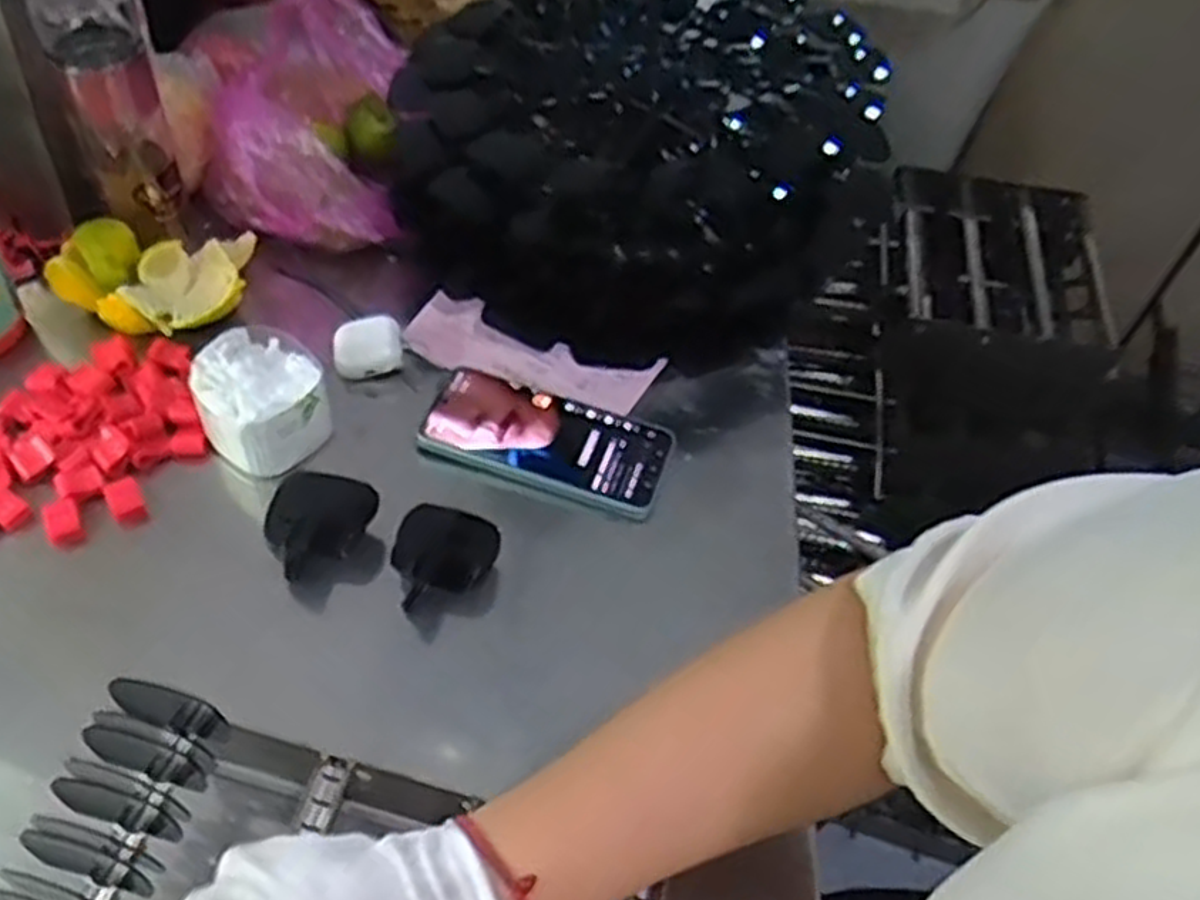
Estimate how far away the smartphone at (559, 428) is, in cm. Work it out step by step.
Edge pixels: (429, 408), (660, 477)
Physical span parallel to the image plane ~ 16.1 cm
Span in the image = sqrt((660 - 429)**2 + (477 - 408)**2) = 241 px
Focal length ~ 990 px
Distance = focal length * physical span / span in the image = 990 * 16.1 / 241 = 66.1 cm
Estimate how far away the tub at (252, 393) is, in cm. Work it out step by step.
Edge pixels: (260, 326), (260, 479)
Physical span parallel to the image plane ~ 10.1 cm
Span in the image = 479 - 326 = 153 px
Distance = focal length * physical span / span in the image = 990 * 10.1 / 153 = 65.4 cm
